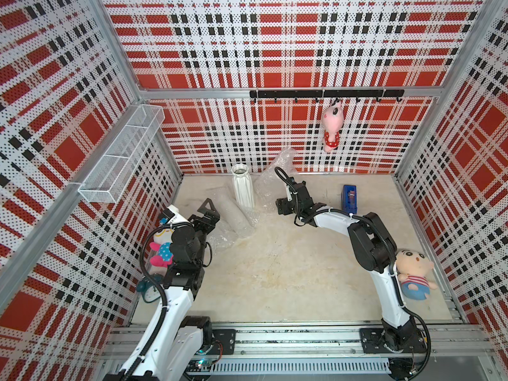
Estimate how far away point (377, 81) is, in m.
0.91
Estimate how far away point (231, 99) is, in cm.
96.0
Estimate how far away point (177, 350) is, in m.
0.55
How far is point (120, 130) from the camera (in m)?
0.78
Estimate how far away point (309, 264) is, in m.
0.93
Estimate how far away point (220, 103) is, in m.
0.97
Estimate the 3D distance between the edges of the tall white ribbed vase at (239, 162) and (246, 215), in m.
0.23
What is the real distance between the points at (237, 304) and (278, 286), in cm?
16.1
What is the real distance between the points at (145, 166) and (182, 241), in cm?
59.0
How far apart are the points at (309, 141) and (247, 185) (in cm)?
39.7
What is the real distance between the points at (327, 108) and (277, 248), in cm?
63.1
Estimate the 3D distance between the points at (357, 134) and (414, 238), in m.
0.53
